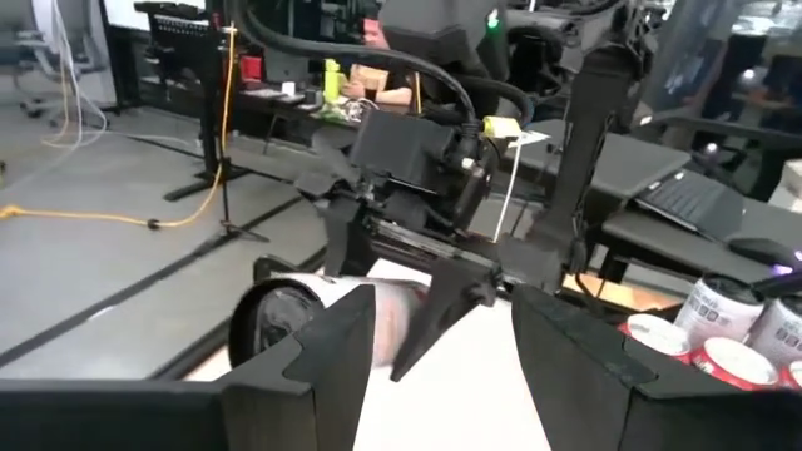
1. Determine the axial distance between the fingertips and the canned beverage at 647,327.
About 9.2in along the axis.
2. Determine the axial distance between the fingertips and the silver can at 719,312.
About 9.7in along the axis.
3. Tell me the sideways distance I'd have to cover to line up with the canned beverage at 647,327.
Best guess: 8.7in right.
4. Looking at the image, how far left or right of the fingertips is the silver can at 719,312?
My estimate is 11.8in right.
